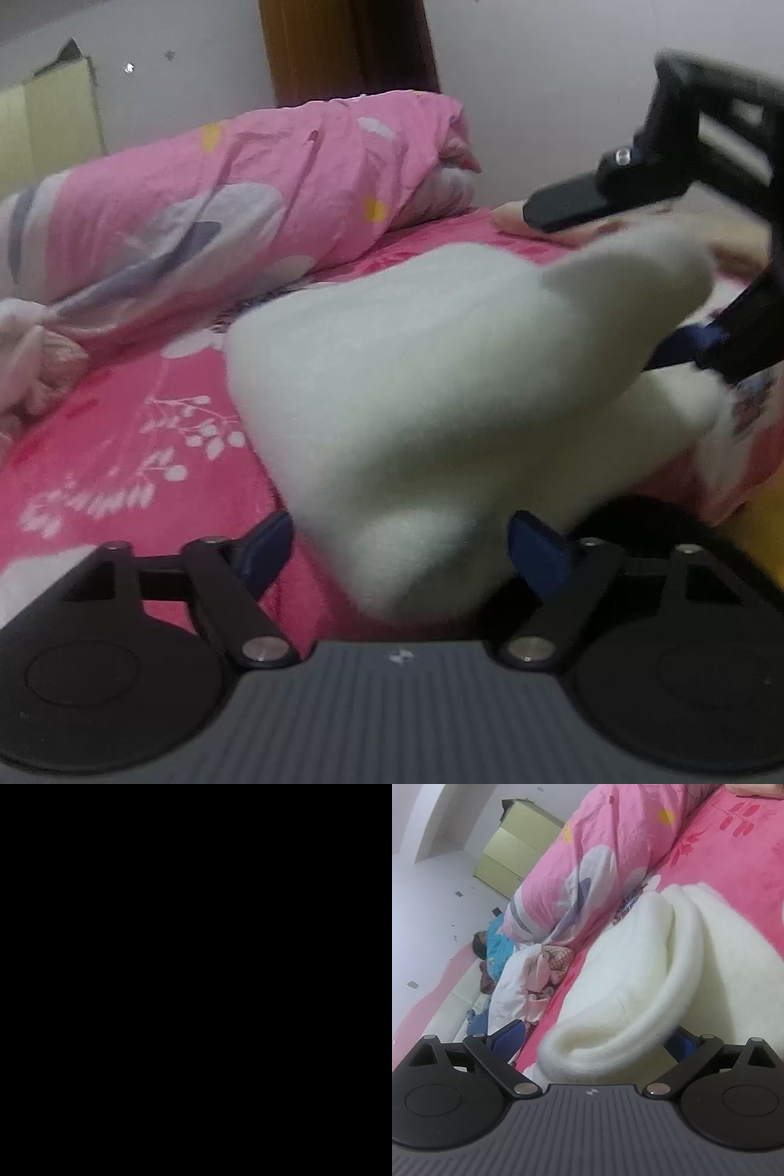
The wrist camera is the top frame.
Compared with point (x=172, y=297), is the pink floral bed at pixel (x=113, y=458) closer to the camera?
Yep
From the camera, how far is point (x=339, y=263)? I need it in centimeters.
~68.2 cm
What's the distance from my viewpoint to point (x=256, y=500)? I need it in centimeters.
~22.5 cm
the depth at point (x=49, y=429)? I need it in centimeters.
~38.1 cm
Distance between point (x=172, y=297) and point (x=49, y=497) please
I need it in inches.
~13.4 in
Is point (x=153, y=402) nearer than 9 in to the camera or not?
Nope
